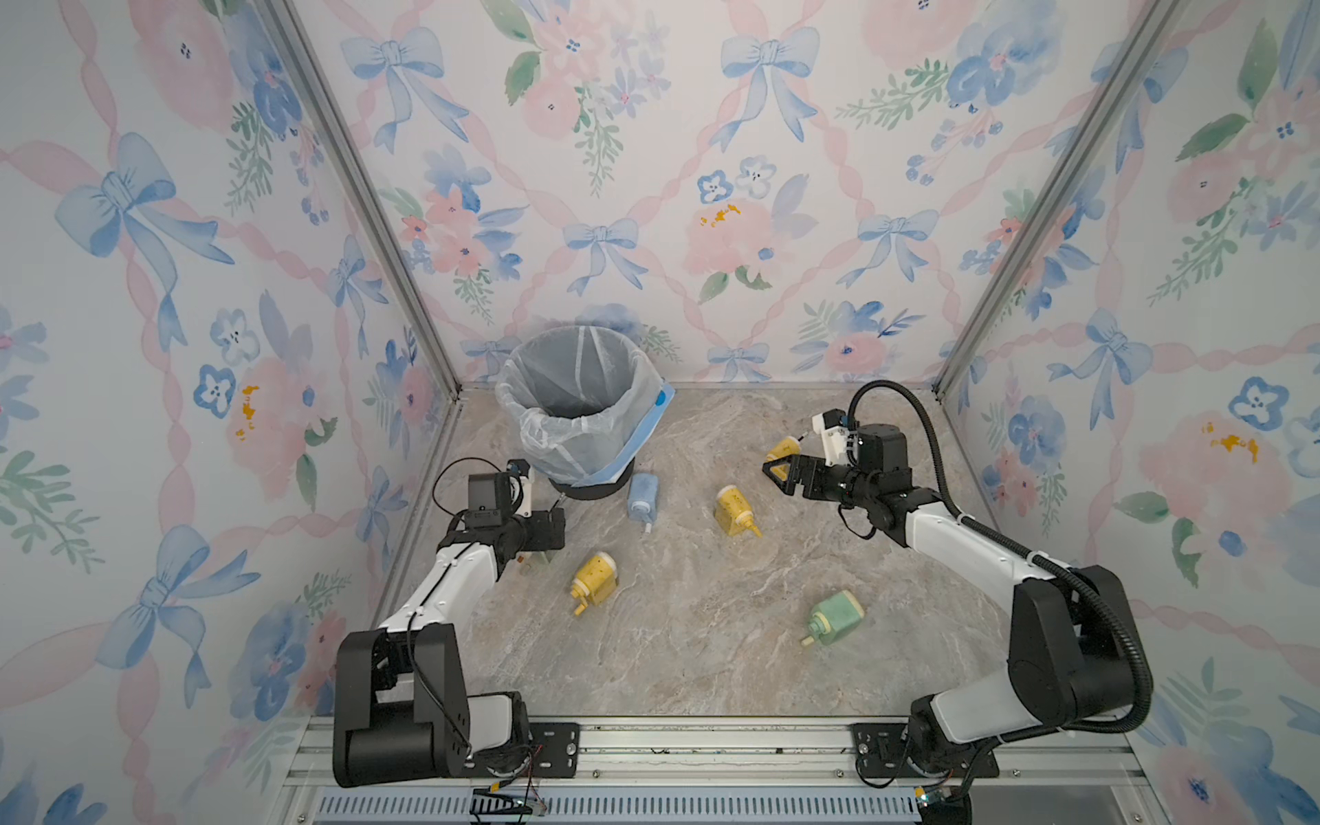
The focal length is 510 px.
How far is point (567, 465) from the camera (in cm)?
88.8
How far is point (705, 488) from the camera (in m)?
1.056
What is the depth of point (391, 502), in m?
1.019
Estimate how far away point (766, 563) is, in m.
0.951
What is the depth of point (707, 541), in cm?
97.9
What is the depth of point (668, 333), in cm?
115.9
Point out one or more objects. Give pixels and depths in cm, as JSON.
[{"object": "yellow pencil sharpener", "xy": [595, 582], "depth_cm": 84.8}, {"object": "yellow pencil sharpener", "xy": [733, 511], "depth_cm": 93.2}, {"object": "black trash bin", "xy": [581, 493], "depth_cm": 103.4}, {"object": "clear trash bag blue band", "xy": [590, 398], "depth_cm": 103.1}, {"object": "blue pencil sharpener", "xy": [644, 489], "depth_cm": 95.9}]
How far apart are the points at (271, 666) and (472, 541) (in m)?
0.362
